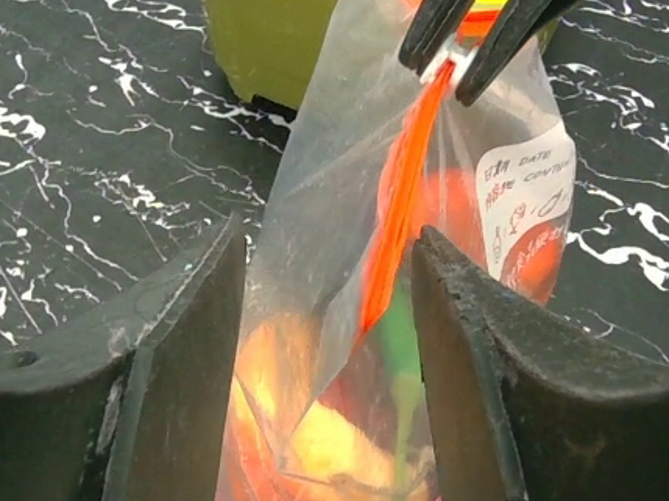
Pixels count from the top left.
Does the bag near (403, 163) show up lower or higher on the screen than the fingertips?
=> Higher.
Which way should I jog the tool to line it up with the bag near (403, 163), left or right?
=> Right.
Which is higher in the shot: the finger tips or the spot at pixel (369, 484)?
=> The finger tips.
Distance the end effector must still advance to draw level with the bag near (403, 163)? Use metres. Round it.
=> 0.02 metres.
